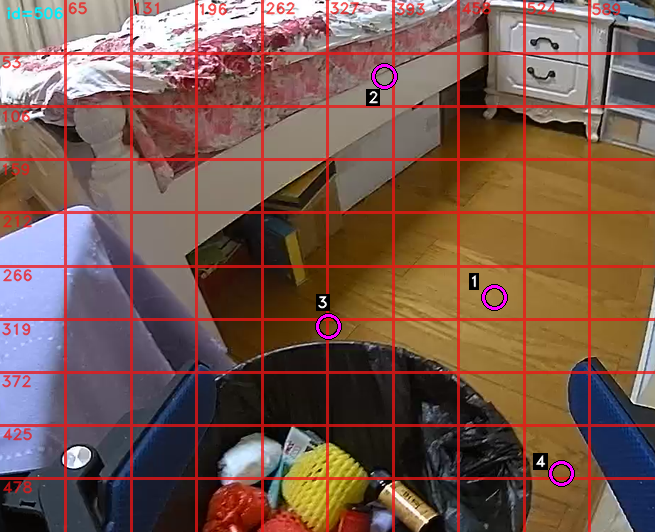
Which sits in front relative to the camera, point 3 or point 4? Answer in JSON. {"estimate": "point 4"}
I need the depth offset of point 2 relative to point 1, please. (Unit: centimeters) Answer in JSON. {"estimate_cm": 20.5}
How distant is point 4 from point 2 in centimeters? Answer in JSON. {"estimate_cm": 113.1}
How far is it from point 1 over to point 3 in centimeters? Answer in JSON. {"estimate_cm": 40.5}
